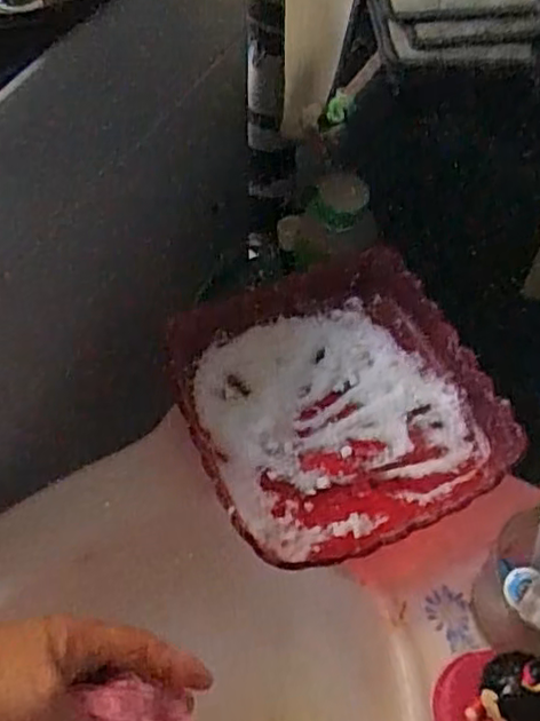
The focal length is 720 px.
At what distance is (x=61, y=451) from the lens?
1.659ft

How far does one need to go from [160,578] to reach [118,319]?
6.83 inches

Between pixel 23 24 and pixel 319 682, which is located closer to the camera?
pixel 23 24

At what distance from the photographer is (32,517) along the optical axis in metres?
0.50

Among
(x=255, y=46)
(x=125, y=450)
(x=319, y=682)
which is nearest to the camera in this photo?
(x=319, y=682)

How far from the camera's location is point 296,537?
0.48 meters

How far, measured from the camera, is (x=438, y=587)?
482 millimetres

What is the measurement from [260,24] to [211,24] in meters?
0.21

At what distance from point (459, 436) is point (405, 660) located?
6.09 inches

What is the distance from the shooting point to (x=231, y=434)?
515 mm

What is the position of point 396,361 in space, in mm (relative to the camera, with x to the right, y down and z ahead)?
(98, 0, 562)

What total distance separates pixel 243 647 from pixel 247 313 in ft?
0.78

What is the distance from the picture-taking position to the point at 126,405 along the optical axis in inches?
20.22

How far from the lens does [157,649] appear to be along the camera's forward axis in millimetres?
402

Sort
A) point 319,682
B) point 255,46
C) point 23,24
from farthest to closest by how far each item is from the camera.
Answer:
1. point 255,46
2. point 319,682
3. point 23,24

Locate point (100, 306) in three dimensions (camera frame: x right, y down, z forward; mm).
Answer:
(-116, -38, 490)

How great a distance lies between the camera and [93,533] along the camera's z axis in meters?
0.49

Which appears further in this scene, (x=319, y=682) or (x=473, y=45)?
(x=473, y=45)

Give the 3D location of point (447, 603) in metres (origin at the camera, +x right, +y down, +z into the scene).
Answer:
(0.114, 0.154, 0.477)

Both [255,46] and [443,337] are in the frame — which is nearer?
[443,337]

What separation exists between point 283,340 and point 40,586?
0.24m

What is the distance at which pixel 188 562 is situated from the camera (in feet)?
1.58
